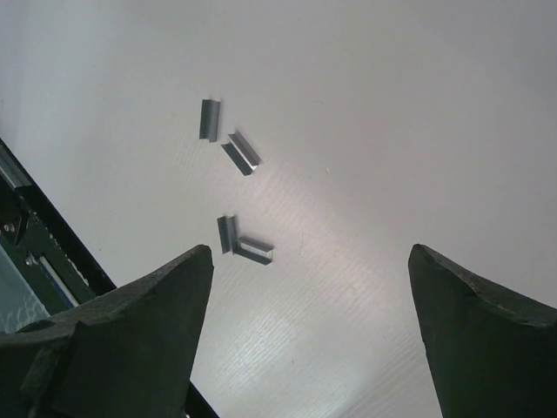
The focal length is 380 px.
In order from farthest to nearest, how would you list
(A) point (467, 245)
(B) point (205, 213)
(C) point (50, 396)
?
(B) point (205, 213), (A) point (467, 245), (C) point (50, 396)

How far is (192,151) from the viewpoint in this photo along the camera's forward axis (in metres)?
0.348

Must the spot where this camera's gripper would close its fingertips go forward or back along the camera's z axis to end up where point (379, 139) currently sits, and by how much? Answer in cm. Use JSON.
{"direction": "forward", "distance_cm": 9.9}

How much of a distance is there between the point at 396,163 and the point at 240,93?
139mm

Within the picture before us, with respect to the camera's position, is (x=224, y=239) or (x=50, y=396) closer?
(x=50, y=396)

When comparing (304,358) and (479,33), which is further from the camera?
(304,358)

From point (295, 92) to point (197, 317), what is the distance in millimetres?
195

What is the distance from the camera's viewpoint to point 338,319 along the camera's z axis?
296 millimetres

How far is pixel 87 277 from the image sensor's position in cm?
49.7

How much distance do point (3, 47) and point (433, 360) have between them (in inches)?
23.29

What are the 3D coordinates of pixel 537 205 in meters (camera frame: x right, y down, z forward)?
(0.150, -0.002, 0.202)

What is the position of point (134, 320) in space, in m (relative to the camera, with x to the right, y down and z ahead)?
(-0.032, 0.025, 0.087)

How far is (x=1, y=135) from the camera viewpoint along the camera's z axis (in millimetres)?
543

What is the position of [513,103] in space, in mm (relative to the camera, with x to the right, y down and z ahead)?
(133, -60, 199)

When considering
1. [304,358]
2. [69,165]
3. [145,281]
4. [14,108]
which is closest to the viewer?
[145,281]

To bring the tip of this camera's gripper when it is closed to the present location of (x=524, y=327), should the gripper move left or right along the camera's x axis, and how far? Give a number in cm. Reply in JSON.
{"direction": "right", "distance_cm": 3.4}

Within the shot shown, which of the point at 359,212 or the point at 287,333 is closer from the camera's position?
the point at 359,212

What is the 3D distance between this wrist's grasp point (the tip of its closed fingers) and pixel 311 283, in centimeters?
16.1

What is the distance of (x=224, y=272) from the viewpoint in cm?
35.7

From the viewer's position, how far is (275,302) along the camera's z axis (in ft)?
1.081

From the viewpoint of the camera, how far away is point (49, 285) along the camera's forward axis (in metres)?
0.547

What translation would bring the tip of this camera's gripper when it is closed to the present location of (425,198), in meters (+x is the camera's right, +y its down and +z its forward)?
(0.084, -0.024, 0.089)

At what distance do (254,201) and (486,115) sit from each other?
18.6 centimetres

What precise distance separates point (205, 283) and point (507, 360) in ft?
0.334

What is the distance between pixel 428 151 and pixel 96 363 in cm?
21.5

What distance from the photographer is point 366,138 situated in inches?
9.95

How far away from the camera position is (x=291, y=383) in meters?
0.339
